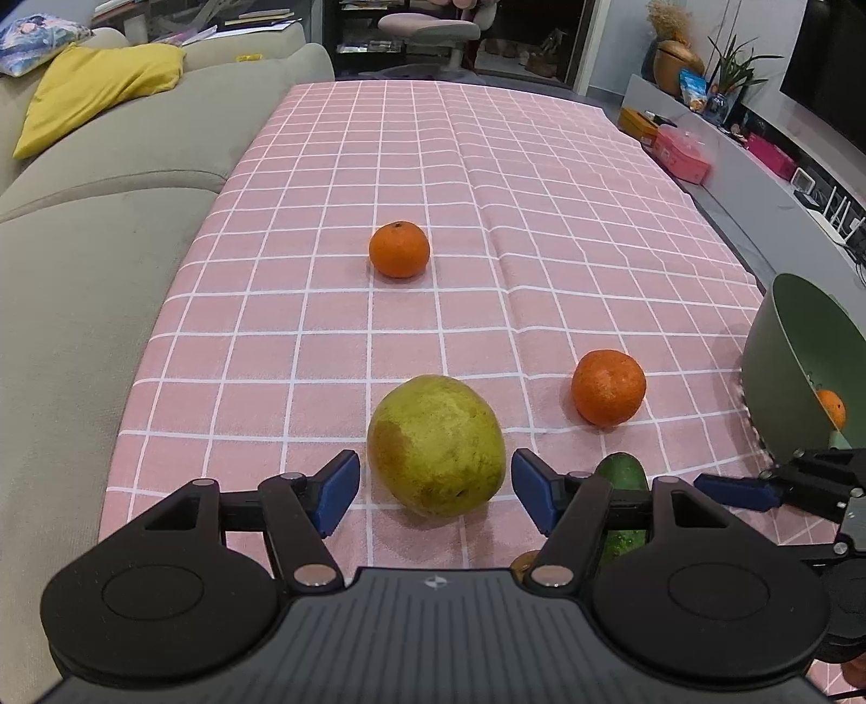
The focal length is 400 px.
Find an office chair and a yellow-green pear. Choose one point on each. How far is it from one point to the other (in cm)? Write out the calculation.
Office chair: pixel (427, 27), depth ≈ 131.2 cm
Yellow-green pear: pixel (435, 443), depth ≈ 15.9 cm
Offset across the image ≈ 150.1 cm
Depth offset = 131.2 - 15.9 = 115.3 cm
Total distance = √(offset across the image² + depth offset²) = √(150.1² + 115.3²) = 189.3 cm
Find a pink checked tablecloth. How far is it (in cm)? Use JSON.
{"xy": [487, 162], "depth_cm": 42.9}
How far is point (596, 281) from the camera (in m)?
0.321
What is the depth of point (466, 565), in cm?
18.2
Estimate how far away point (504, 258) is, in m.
0.321
